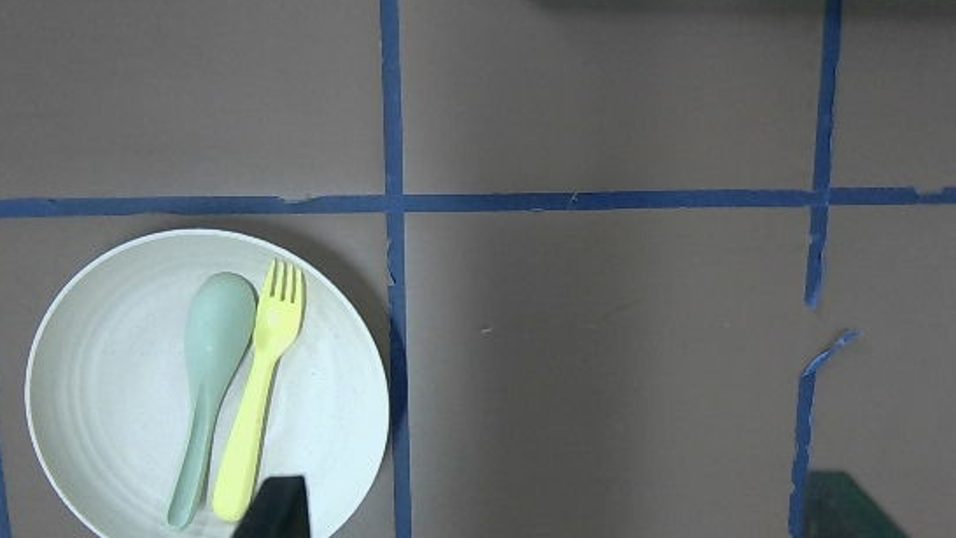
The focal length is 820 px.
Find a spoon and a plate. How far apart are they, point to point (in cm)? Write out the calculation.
Spoon: at (221, 316), depth ≈ 44.9 cm
Plate: at (107, 403), depth ≈ 47.0 cm
Gap in the image plane ≈ 8.8 cm
Depth gap = 47.0 - 44.9 = 2.1 cm
Distance = √(gap in the image plane² + depth gap²) = √(8.8² + 2.1²) = 9.0 cm
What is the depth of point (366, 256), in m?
0.458
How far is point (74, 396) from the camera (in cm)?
46.9
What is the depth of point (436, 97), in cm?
44.1
